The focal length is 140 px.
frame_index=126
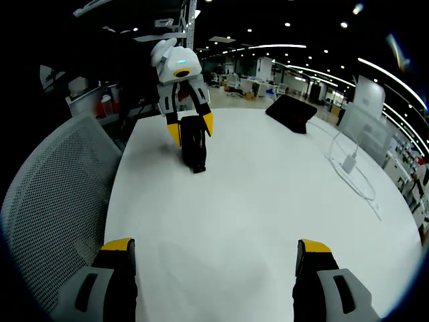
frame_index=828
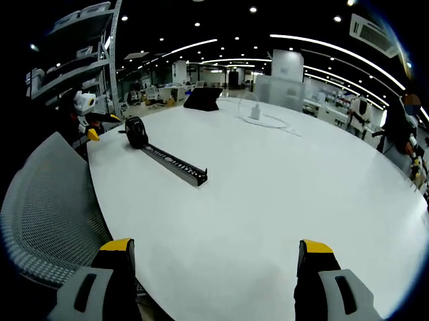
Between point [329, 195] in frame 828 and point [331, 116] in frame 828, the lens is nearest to point [329, 195] in frame 828.
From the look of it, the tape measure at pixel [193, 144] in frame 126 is 25 centimeters from the camera.
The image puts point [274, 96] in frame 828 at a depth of 110 centimeters.
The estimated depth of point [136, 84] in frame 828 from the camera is 454 centimeters.
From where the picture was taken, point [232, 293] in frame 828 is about 10 centimeters away.
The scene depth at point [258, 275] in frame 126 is 13 centimeters.
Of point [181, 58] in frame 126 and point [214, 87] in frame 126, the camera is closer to point [181, 58] in frame 126.
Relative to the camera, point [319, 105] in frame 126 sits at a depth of 400 centimeters.
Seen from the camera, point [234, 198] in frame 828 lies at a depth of 22 centimeters.
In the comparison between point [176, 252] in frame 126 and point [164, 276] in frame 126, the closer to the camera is point [164, 276] in frame 126.
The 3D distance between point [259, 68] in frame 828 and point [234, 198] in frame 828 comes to 618 centimeters.
